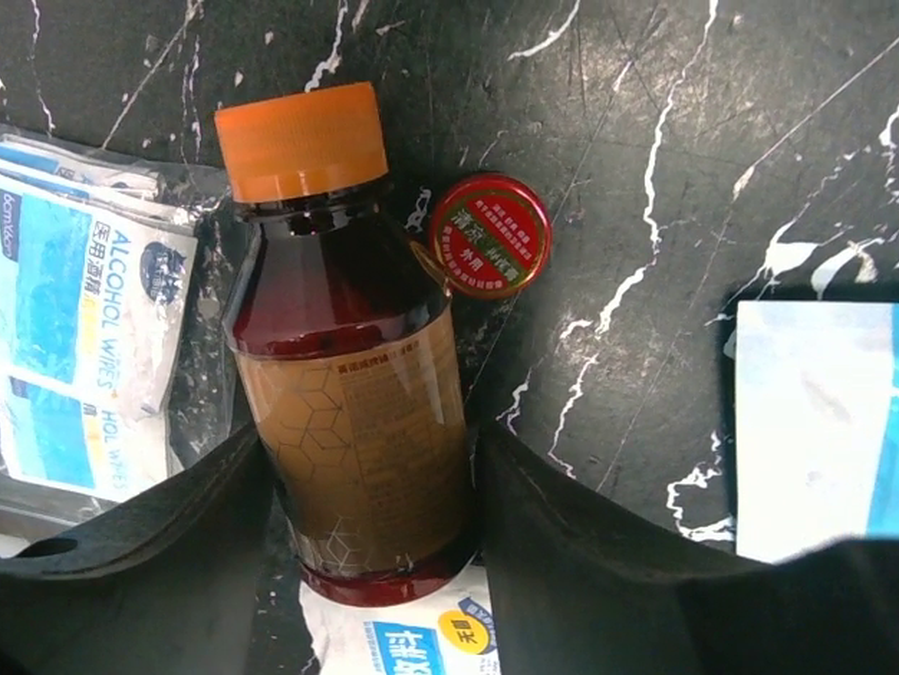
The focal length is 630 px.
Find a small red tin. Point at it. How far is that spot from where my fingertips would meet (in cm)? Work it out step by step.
Where the fingertips would meet: pixel (373, 431), depth ~ 14.9 cm
Small red tin: pixel (490, 233), depth ~ 12.8 cm
Ahead = object depth - fingertip depth = 12.8 - 14.9 = -2.1 cm
Right of the fingertips ~ 2.4 cm
Down from the fingertips ~ -4.3 cm
Straight-line distance = sqrt(ahead**2 + right**2 + down**2) = sqrt((-2.1)**2 + 2.4**2 + (-4.3)**2) = 5.4 cm
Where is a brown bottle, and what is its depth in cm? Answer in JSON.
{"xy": [346, 359], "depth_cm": 10.7}
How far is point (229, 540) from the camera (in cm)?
9.8
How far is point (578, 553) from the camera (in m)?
0.071
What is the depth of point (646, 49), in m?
0.119
